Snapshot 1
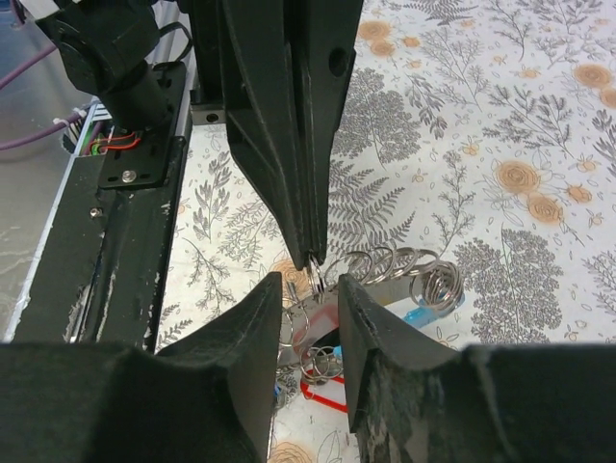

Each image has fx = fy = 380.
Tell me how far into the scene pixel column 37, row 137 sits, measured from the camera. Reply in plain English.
The depth is 43cm.

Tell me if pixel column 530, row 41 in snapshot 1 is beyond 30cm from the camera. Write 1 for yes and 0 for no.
1

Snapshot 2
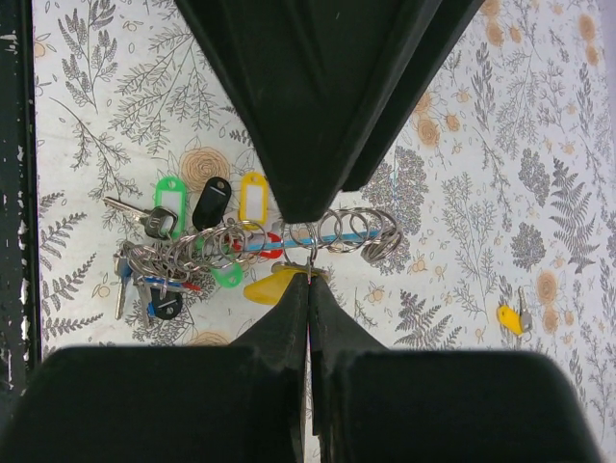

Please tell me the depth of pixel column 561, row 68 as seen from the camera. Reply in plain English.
Its depth is about 50cm.

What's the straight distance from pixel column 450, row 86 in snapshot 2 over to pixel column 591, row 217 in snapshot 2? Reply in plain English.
I get 28cm.

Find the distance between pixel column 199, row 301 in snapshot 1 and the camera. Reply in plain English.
It's roughly 32cm from the lens.

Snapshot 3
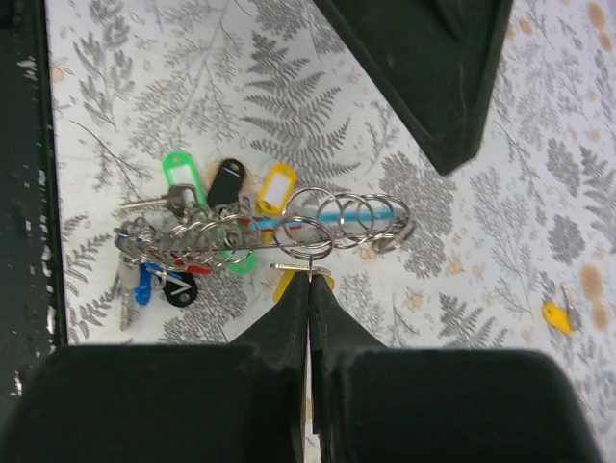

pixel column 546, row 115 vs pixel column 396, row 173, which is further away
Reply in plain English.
It's pixel column 546, row 115.

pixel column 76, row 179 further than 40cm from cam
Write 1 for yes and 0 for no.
0

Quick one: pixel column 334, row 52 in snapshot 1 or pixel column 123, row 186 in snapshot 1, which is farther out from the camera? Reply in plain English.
The more distant is pixel column 123, row 186 in snapshot 1.

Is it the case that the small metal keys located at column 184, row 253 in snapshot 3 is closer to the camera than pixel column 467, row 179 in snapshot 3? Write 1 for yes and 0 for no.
1

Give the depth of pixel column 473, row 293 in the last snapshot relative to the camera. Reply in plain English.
Roughly 36cm from the viewpoint.

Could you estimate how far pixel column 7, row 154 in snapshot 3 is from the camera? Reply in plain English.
About 24cm from the camera.

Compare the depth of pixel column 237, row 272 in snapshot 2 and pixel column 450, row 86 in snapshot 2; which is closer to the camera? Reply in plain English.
It's pixel column 237, row 272 in snapshot 2.

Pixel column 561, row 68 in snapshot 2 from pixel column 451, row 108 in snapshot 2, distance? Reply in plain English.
roughly 22cm

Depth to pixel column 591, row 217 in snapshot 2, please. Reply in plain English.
Depth: 51cm.

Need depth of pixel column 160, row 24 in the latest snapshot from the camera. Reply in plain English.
Estimated at 29cm.

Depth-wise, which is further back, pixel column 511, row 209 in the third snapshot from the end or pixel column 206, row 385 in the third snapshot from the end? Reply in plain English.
Pixel column 511, row 209 in the third snapshot from the end lies farther out.

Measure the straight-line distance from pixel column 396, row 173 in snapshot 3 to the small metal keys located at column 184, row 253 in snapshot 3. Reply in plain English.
Somewhere around 20cm.

